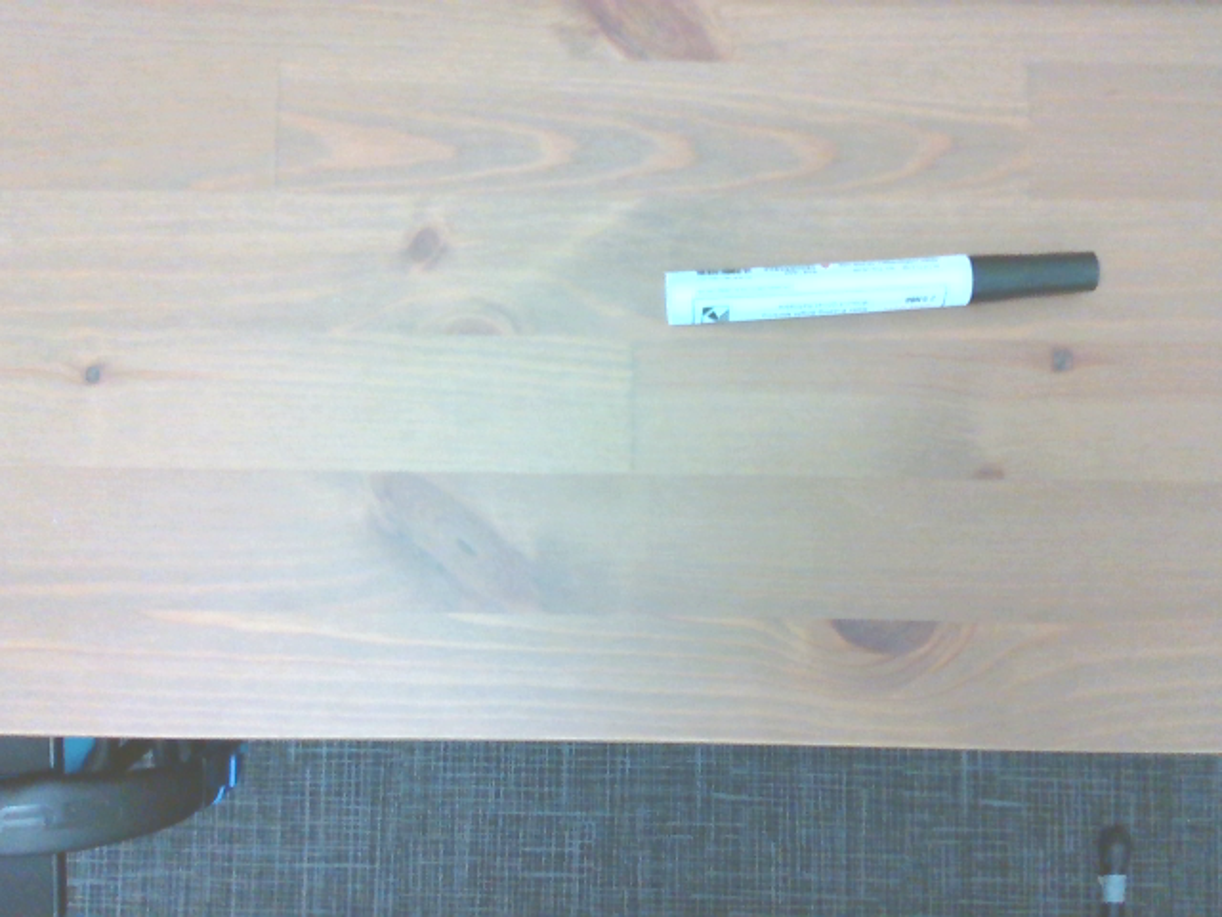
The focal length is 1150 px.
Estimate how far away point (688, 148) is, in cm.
38.1
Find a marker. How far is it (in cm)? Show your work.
Position in the image: (701, 297)
Edges: (668, 299), (1098, 273)
Size in pixels = √((1098 - 668)² + (299 - 273)²) = 431 px
True size ≈ 13.6 cm
Distance from the camera = focal length · true size / size in pixels = 1150 · 13.6 / 431 = 36.3 cm
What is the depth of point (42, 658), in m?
0.372
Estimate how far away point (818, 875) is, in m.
1.078
